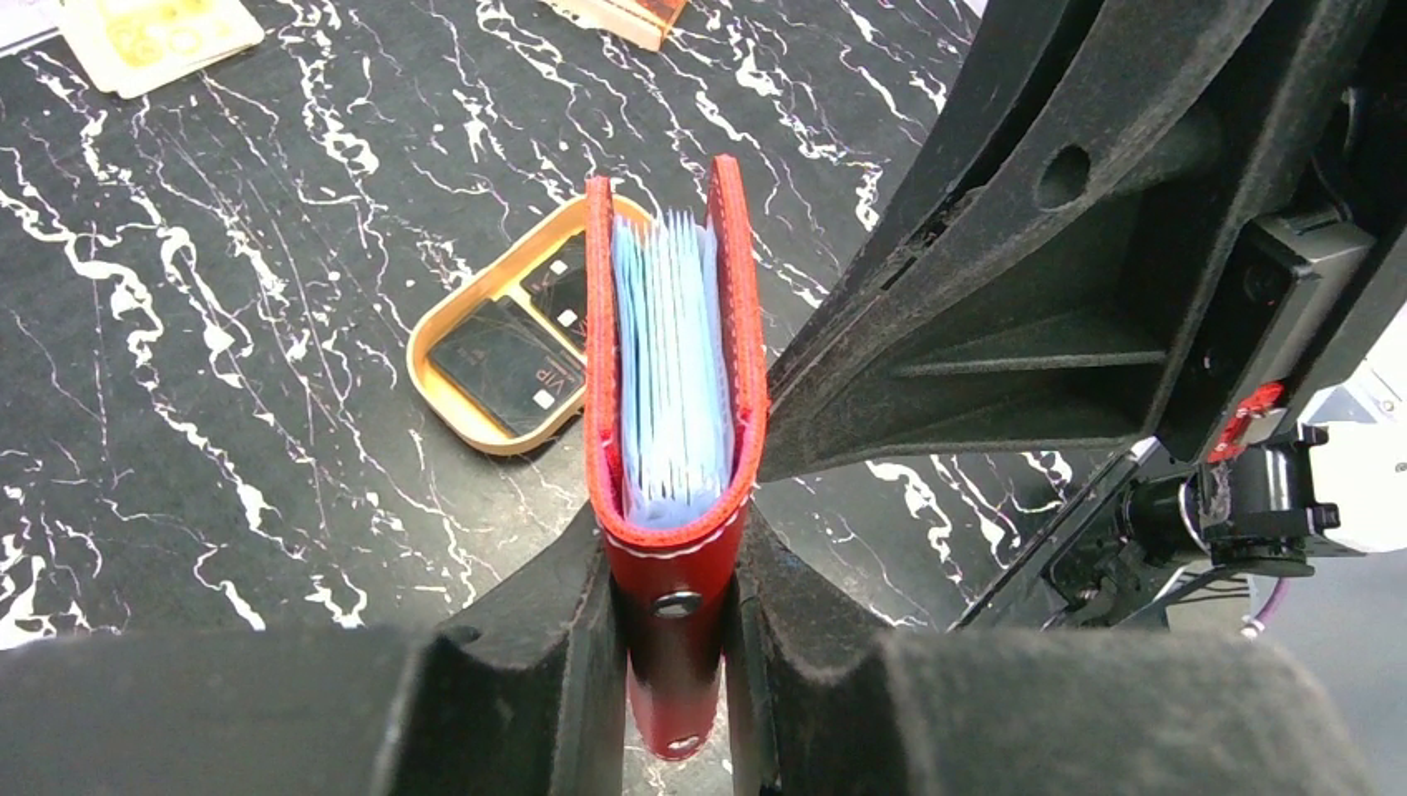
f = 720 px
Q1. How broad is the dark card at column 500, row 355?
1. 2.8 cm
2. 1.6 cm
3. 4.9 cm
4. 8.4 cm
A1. 4

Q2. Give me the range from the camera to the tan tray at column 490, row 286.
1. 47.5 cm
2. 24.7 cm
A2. 1

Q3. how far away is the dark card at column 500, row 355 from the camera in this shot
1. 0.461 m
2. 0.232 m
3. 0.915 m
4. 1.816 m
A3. 1

